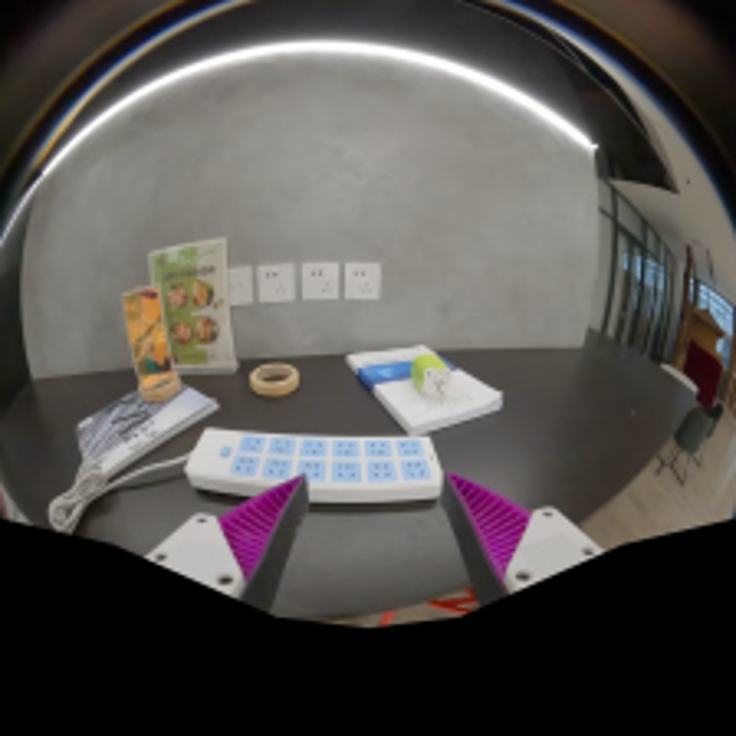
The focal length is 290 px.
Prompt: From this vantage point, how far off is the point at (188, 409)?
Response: Its depth is about 44.8 centimeters.

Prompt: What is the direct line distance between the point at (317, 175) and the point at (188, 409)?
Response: Somewhere around 56.7 centimeters.

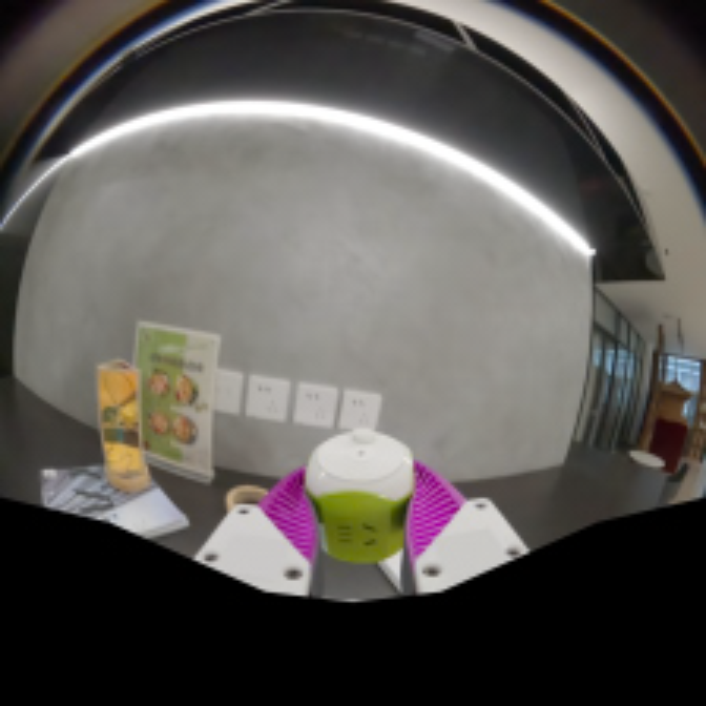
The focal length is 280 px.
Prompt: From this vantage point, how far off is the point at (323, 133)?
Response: Its depth is about 54.8 centimeters.

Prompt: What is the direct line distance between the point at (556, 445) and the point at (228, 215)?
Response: Somewhere around 129.4 centimeters.

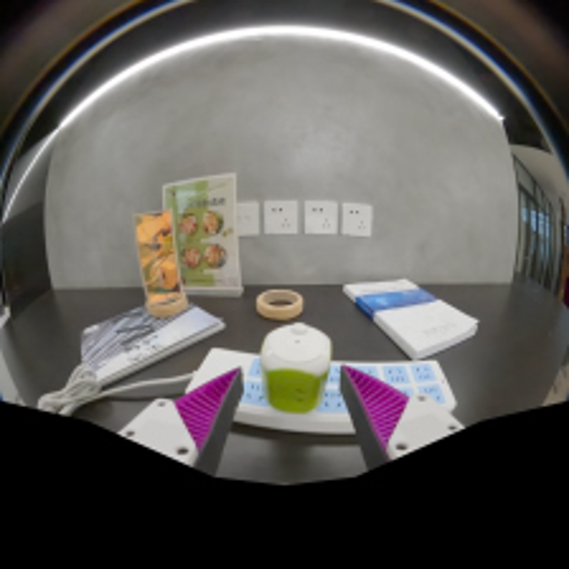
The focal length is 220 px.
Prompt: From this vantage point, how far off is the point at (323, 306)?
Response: Its depth is about 50.4 centimeters.

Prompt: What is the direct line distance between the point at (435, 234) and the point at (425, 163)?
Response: Somewhere around 23.2 centimeters.

